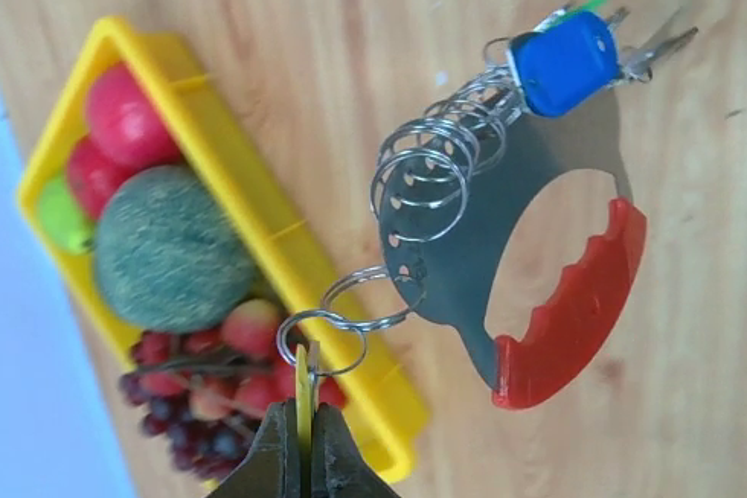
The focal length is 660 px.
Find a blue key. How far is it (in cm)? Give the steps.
Pixel: (564, 63)
Endpoints: (552, 28), (583, 101)
Span in pixels = sqrt((583 - 552)^2 + (101 - 28)^2) = 79 px
True span ≈ 2.2 cm
Depth = focal length * true span / span in pixels = 660 * 2.2 / 79 = 18.4 cm
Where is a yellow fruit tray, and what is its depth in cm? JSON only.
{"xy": [384, 413], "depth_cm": 44.3}
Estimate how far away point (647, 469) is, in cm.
40.1
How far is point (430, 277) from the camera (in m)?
0.161
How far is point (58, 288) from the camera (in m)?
0.773
